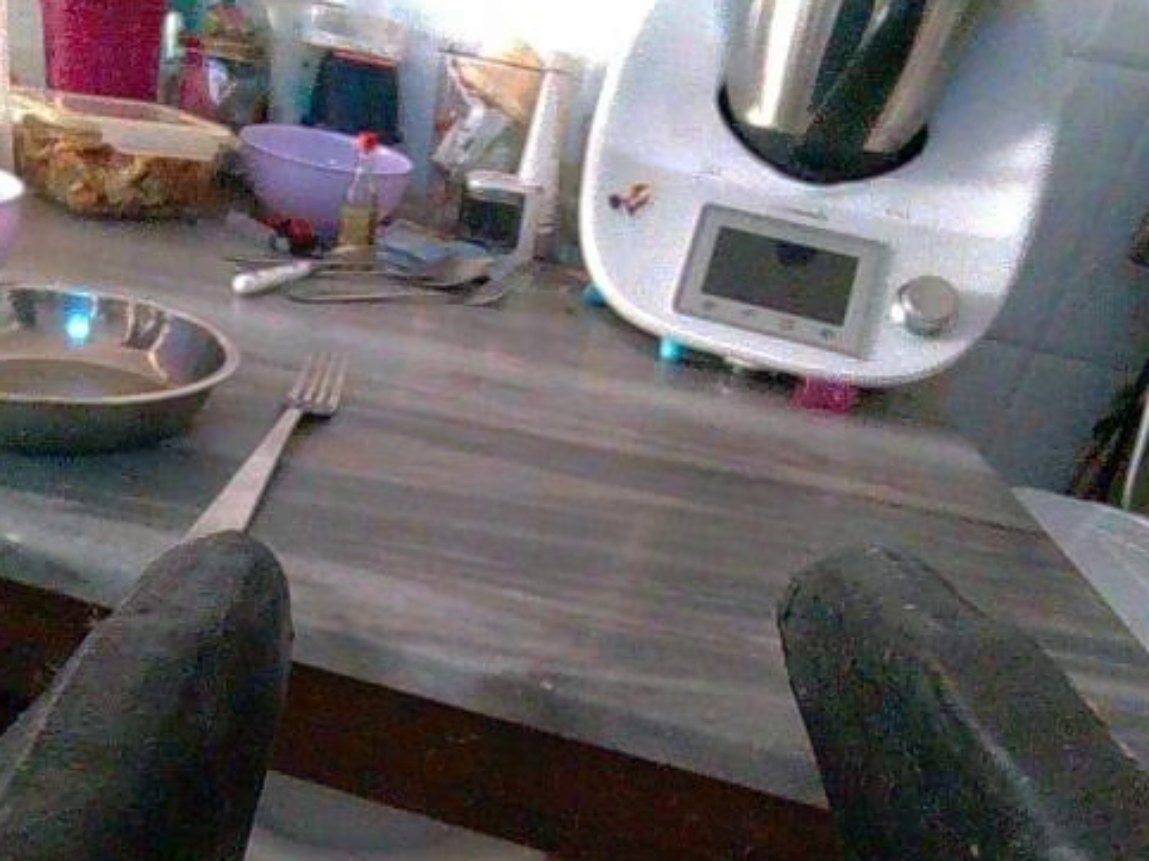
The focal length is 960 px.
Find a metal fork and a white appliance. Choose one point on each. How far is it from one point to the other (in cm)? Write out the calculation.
Metal fork: at (317, 388), depth ≈ 44.9 cm
White appliance: at (862, 281), depth ≈ 60.9 cm
Gap in the image plane ≈ 33.3 cm
Depth gap = 60.9 − 44.9 = 16.0 cm
Total distance = √(gap in the image plane² + depth gap²) = √(33.3² + 16.0²) = 36.9 cm
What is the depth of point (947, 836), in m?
0.070
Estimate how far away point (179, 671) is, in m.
0.071
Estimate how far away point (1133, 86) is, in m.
0.779
